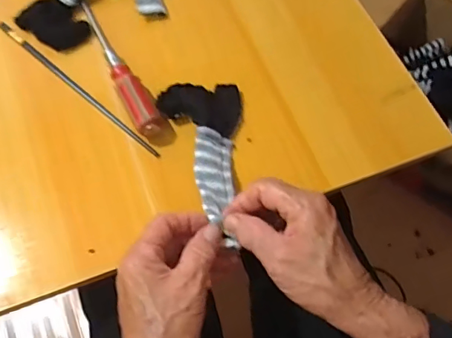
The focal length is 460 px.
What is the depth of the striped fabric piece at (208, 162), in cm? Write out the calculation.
Endpoints: (162, 91), (221, 221)
True size ~ 12.9 cm
Size in pixels = sqrt((221 - 162)**2 + (221 - 91)**2) = 143 px
Depth = focal length * true size / size in pixels = 460 * 12.9 / 143 = 41.5 cm
